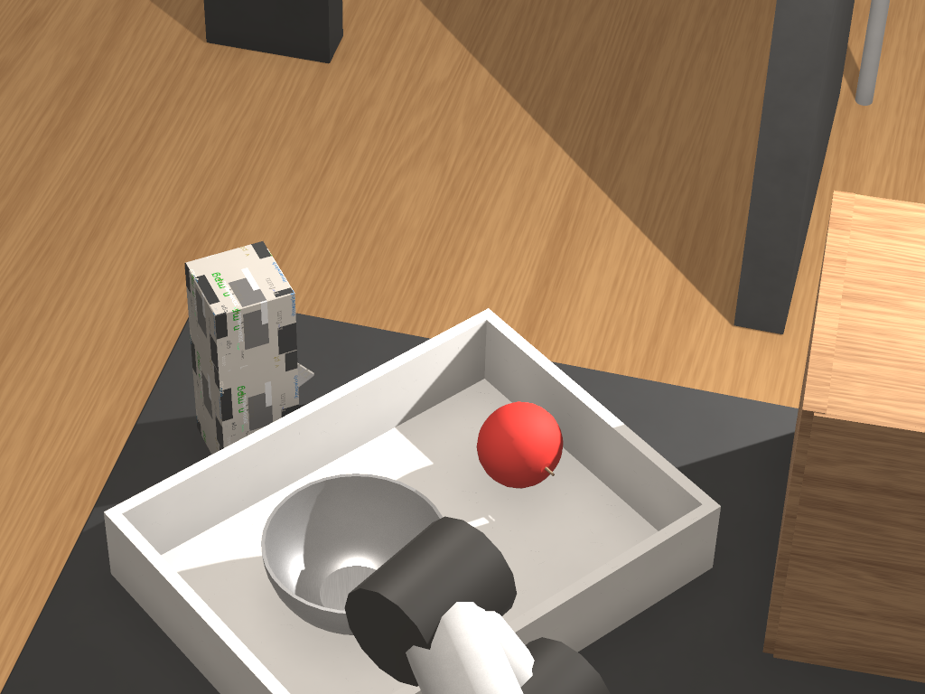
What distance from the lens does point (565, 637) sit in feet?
6.376

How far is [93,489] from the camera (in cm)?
325.0

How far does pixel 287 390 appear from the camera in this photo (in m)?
2.058

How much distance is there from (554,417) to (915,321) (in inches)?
15.13

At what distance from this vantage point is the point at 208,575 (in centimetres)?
201.7

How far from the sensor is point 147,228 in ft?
11.935

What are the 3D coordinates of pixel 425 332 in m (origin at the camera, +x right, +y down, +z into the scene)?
(-0.053, -0.020, 3.484)

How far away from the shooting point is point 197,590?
2.005m

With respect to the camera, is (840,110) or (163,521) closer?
(163,521)

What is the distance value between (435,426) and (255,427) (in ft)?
0.561

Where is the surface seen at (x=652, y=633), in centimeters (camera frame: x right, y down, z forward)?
(15.5, 23.3, 198.5)

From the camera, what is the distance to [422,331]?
137.27 inches

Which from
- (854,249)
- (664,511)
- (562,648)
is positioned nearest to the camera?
(562,648)

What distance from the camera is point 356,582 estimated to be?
201.0cm

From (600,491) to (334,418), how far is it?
0.236 meters

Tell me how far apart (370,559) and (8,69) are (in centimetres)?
209.2

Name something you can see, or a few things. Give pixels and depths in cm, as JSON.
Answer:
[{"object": "box", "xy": [241, 343], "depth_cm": 199.9}]

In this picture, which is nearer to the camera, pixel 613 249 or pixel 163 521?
pixel 163 521
